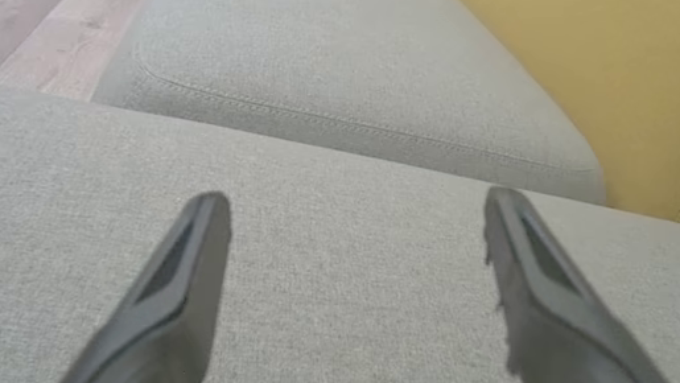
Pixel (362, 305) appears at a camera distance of 12.6 in.
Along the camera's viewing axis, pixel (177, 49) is 25.1 in out.
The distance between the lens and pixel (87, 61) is 52.3 in.
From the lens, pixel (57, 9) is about 59.5 in away.
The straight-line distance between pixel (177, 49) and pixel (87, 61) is 31.1 in.
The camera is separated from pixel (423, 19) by 35.9 in.
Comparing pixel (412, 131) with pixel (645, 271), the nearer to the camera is pixel (645, 271).
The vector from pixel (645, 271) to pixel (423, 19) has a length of 22.5 in.
